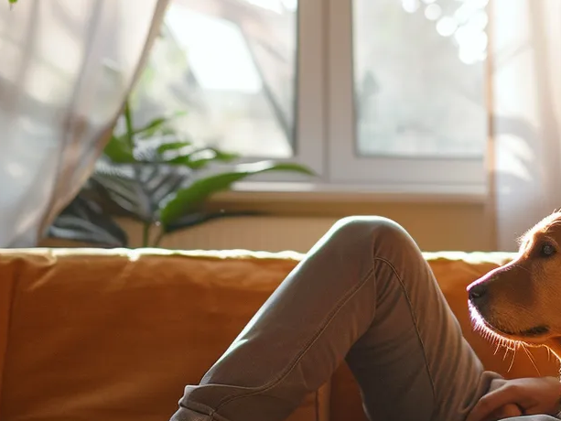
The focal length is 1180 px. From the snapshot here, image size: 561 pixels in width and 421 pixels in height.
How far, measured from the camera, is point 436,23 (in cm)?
361

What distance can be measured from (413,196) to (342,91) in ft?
1.36

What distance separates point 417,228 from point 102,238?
2.91 feet

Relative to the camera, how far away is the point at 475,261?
2.30 metres

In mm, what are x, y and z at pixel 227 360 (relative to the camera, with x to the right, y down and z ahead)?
(-79, 231, 1869)

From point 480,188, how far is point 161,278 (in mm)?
1463

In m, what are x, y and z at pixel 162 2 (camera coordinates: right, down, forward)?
(-0.31, -0.57, 3.29)

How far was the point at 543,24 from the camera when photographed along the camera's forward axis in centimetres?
329

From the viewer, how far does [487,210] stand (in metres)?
3.26

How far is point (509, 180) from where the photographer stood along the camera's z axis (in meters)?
3.26

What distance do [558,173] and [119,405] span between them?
1.60 meters

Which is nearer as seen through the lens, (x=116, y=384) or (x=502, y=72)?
(x=116, y=384)

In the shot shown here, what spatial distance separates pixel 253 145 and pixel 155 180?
344 millimetres

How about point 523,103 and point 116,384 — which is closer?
point 116,384

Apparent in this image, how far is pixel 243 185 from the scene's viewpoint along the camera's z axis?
344 centimetres

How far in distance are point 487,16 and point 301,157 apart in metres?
0.72

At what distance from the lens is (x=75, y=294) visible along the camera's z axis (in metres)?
2.28

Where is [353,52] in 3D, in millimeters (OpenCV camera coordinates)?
(223, -481, 3607)

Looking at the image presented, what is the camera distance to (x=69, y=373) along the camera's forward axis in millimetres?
2229

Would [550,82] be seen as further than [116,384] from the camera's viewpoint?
Yes

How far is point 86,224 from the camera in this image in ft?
10.9
